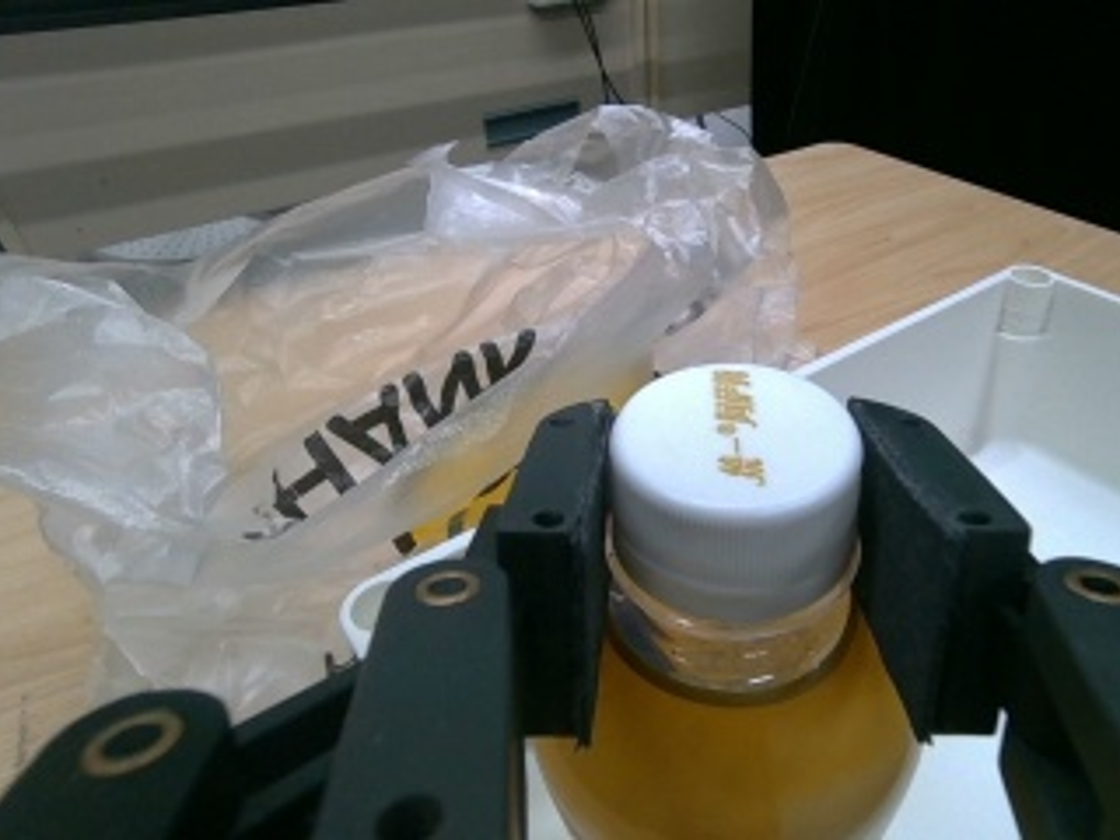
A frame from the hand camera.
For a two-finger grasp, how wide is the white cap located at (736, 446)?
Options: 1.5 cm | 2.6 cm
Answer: 2.6 cm
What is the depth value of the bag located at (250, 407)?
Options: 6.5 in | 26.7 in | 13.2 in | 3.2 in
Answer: 13.2 in
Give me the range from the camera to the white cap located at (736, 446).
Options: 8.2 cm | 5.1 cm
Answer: 8.2 cm
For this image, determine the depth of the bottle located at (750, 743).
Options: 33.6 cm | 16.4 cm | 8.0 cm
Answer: 8.0 cm
